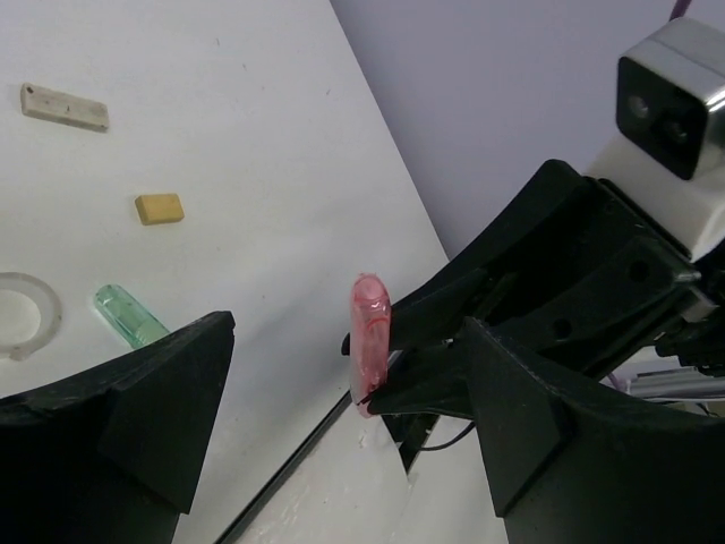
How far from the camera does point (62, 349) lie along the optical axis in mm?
287

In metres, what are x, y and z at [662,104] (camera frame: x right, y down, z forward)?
(0.104, -0.059, 0.153)

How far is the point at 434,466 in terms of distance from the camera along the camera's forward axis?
573mm

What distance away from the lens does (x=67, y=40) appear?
0.347m

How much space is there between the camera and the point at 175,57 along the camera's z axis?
0.426 m

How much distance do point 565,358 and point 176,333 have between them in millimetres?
143

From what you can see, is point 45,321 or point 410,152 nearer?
point 45,321

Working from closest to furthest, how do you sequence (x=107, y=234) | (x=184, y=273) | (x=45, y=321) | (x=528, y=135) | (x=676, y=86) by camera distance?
1. (x=676, y=86)
2. (x=45, y=321)
3. (x=107, y=234)
4. (x=184, y=273)
5. (x=528, y=135)

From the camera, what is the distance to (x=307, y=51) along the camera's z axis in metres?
0.605

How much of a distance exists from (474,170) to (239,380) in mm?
525

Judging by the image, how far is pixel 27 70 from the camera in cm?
31.8

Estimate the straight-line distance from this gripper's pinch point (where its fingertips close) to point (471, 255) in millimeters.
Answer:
76

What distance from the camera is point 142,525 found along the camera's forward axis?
9.1cm

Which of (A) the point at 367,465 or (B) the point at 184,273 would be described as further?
(A) the point at 367,465

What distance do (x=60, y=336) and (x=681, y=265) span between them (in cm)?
33.9

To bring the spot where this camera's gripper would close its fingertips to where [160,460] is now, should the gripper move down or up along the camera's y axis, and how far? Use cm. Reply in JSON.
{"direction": "down", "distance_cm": 2.4}

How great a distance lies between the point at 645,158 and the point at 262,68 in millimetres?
460

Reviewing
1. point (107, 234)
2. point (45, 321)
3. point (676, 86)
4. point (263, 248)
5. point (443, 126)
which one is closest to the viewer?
point (676, 86)

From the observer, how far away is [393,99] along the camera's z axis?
0.749 meters

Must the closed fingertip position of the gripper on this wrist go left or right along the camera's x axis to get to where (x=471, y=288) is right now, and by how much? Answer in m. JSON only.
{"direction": "right", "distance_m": 0.054}

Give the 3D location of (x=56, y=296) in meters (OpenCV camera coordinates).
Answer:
(-0.203, 0.013, 0.292)

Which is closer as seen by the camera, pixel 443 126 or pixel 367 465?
pixel 367 465

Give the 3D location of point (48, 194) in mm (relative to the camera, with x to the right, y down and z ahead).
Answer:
(-218, -57, 305)

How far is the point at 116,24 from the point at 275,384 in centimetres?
34.9

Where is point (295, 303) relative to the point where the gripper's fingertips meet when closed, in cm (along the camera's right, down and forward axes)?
(-6.3, 1.1, 31.0)

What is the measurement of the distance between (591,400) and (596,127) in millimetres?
664

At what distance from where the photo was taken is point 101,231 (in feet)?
1.072
